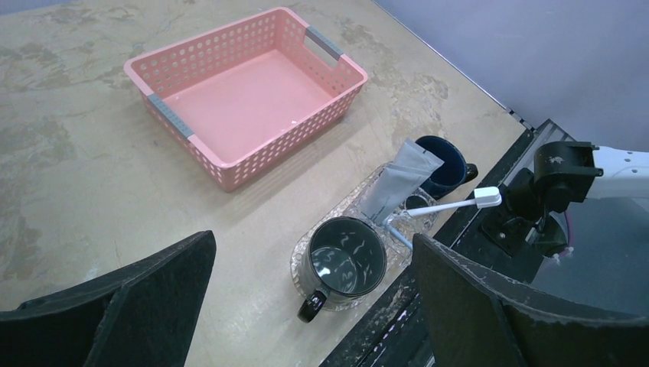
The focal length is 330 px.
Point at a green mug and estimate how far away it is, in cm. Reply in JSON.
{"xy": [345, 256], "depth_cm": 43.8}
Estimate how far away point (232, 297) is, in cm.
39.5
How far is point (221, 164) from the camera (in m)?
0.385
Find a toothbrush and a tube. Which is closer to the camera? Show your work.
Toothbrush: pixel (451, 204), depth ≈ 41.3 cm
Tube: pixel (402, 183), depth ≈ 35.0 cm
Depths: 35.0 < 41.3
Closer to the camera: tube
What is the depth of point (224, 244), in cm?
42.4
